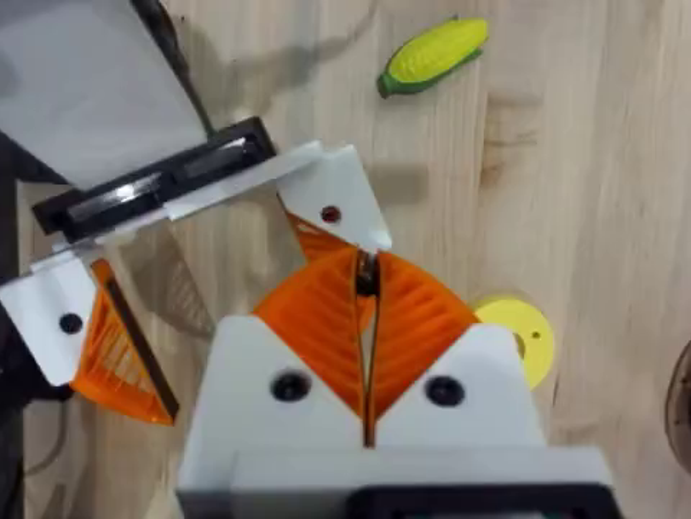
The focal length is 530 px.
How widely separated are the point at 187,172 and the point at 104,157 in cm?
3.2

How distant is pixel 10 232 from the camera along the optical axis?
1202 millimetres

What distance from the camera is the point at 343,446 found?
0.117m

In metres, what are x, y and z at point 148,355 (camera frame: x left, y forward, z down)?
(0.099, 0.269, 0.048)

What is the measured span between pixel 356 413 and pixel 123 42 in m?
0.133

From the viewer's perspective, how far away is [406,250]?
434 millimetres

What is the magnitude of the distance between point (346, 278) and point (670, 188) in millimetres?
393

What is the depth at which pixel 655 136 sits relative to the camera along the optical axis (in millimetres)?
440

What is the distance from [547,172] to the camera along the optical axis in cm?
43.6

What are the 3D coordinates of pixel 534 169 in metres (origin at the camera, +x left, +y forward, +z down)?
(-0.157, 0.434, -0.075)

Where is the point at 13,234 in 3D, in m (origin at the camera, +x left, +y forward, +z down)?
(0.752, 1.203, -0.057)

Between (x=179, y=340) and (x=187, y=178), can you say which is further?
(x=179, y=340)

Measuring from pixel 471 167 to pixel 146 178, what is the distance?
285mm

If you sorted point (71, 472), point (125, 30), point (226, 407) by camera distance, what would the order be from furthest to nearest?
point (71, 472) → point (125, 30) → point (226, 407)

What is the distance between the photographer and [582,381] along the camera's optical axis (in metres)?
0.470

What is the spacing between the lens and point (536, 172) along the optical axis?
1.426ft

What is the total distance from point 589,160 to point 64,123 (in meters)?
0.398

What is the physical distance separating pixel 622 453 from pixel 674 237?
0.204 meters

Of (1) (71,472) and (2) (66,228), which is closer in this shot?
(2) (66,228)

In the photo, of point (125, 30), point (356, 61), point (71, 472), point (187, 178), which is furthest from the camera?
point (71, 472)

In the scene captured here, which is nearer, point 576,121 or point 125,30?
point 125,30

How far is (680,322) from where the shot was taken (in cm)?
47.1

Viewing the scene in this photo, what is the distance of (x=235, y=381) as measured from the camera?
0.140m
